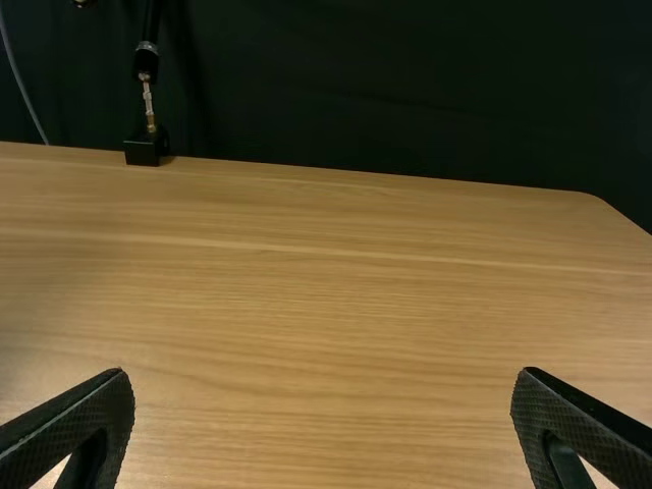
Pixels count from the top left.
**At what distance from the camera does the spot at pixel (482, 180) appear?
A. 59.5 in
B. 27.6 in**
B

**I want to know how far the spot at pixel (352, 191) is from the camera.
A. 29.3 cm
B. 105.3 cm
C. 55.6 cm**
C

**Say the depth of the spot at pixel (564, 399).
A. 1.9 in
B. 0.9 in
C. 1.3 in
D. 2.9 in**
D

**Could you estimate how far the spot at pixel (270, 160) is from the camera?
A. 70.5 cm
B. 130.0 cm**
A

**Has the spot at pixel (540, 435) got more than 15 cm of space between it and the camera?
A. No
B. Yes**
A

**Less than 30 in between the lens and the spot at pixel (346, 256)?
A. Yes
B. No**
A

